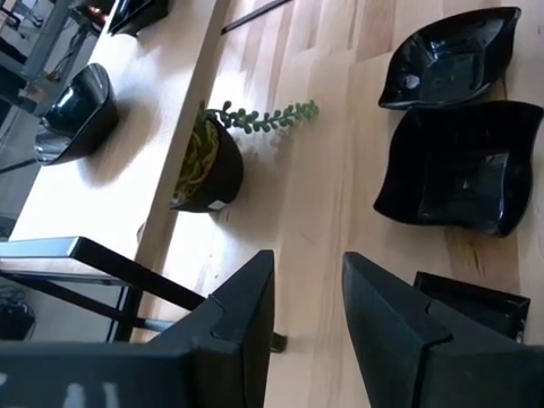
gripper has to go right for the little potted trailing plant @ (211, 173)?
No
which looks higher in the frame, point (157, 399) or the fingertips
The fingertips
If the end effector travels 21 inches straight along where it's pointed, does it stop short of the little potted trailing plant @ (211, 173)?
No
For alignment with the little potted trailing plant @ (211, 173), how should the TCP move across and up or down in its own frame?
Left 3.0 inches and down 1.4 inches
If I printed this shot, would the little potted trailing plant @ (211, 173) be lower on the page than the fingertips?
No
